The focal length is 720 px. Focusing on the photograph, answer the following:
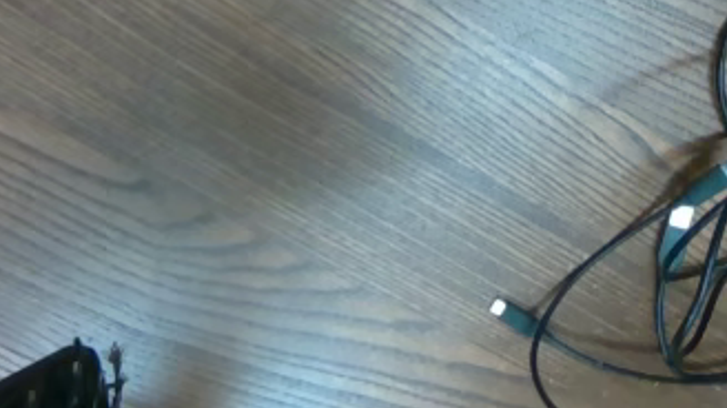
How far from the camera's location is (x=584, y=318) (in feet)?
1.426

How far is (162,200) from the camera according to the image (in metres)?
0.415

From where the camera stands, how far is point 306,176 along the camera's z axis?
16.23 inches

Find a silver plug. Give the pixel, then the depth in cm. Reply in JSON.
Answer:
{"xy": [710, 187], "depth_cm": 41.0}

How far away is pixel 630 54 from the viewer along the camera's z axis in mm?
397

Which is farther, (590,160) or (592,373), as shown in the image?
(592,373)

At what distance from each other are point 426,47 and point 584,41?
9.1 centimetres

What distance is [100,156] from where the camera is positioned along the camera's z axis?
1.341ft

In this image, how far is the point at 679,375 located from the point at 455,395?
143 millimetres

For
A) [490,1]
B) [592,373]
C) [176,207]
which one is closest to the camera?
[490,1]

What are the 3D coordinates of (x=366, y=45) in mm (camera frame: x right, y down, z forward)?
(2, -88, 396)

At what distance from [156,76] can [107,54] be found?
27 millimetres

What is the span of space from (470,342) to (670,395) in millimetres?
136

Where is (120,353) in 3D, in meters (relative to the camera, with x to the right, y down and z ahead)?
(-0.133, 0.082, 0.435)

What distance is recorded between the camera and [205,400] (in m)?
0.442

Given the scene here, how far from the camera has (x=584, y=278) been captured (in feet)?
1.406

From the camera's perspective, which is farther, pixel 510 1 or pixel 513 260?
pixel 513 260

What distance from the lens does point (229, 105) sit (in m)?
0.403
